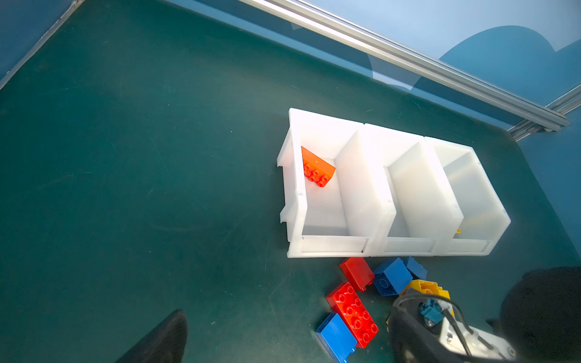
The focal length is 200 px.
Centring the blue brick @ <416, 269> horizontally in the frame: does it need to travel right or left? Left
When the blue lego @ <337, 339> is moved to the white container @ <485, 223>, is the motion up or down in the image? Up
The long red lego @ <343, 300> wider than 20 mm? Yes
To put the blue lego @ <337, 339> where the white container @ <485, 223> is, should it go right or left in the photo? Right
